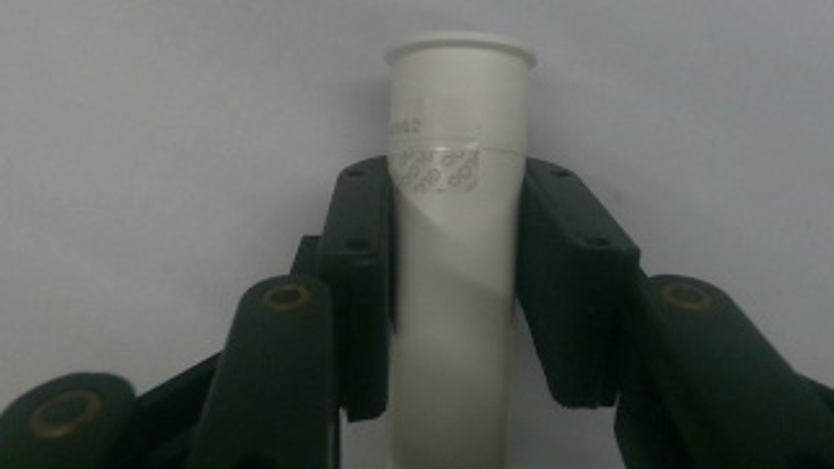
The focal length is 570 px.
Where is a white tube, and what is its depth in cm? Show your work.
Pixel: (457, 247)
Endpoints: (400, 256), (514, 256)
Size in pixels = 514 - 400 = 114 px
Actual size: about 1.6 cm
Distance from the camera = focal length * actual size / size in pixels = 570 * 1.6 / 114 = 8.0 cm
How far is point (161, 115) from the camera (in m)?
0.11
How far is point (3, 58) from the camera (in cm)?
11.0
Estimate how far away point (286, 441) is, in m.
0.05
